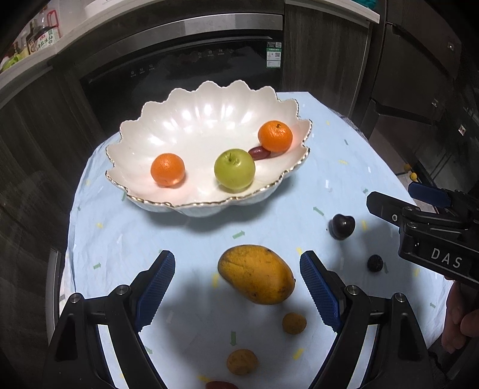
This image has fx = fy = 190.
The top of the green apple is 49 millimeters above the table.
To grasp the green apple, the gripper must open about 46 millimeters.
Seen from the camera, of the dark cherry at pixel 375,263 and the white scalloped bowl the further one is the white scalloped bowl.
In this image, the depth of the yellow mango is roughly 147 millimeters.
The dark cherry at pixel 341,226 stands 21 millimeters high.
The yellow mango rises 32 millimeters from the table.
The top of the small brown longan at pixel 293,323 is 16 millimeters above the table.
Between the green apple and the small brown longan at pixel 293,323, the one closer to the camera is the small brown longan.
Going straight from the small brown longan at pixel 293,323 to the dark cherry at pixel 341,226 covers 113 millimeters.
